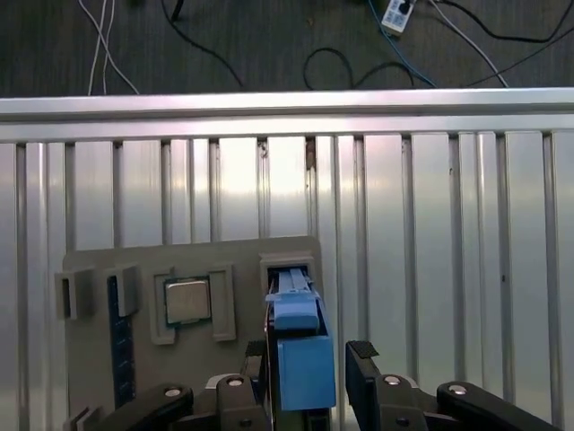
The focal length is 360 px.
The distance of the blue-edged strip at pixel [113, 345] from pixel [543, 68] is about 1.452 m.
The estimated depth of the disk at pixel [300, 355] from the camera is 0.132 m.
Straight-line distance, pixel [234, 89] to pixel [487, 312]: 1.038 m.
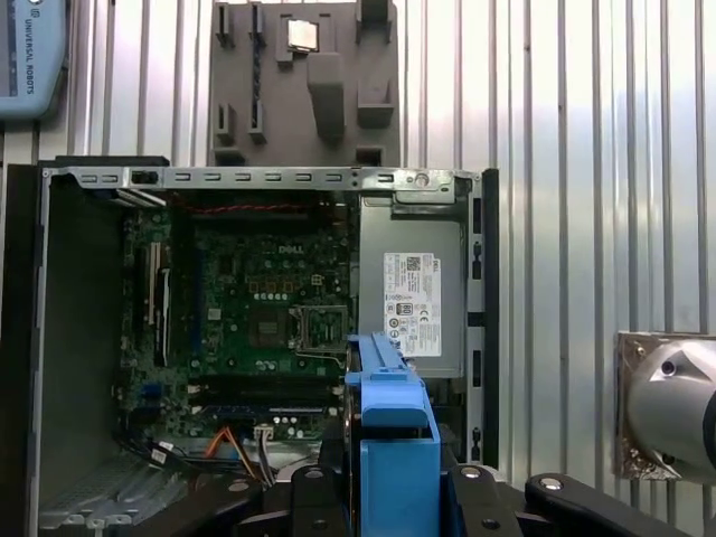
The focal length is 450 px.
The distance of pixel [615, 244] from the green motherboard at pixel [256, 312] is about 0.407 m.
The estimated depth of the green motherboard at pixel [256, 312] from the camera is 0.471 m.
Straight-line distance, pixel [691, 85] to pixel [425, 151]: 0.318 m.
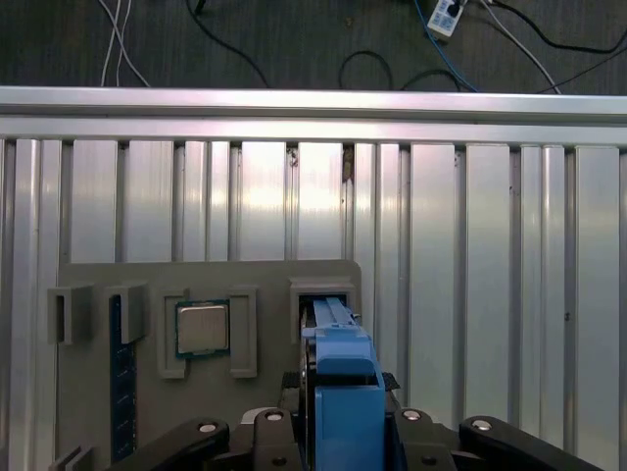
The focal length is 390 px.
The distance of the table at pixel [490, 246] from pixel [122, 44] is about 1.229 m.
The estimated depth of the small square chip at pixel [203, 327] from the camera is 0.254 m.
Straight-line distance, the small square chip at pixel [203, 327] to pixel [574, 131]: 0.294 m.
